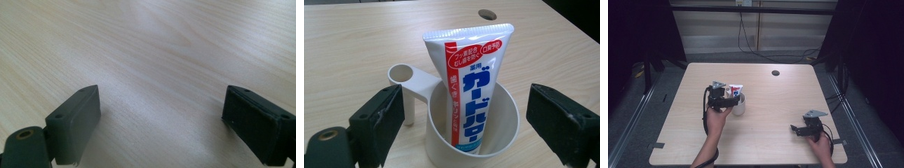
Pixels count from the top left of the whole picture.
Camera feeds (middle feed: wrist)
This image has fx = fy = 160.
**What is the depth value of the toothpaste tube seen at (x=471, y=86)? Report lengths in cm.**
11.8 cm.

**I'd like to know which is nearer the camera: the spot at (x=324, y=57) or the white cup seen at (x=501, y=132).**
The white cup seen at (x=501, y=132).

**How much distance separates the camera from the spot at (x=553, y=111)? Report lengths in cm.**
7.5 cm.

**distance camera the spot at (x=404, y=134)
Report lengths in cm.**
20.6 cm.

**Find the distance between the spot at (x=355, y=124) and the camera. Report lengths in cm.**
6.4 cm.

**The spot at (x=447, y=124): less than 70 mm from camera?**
No.

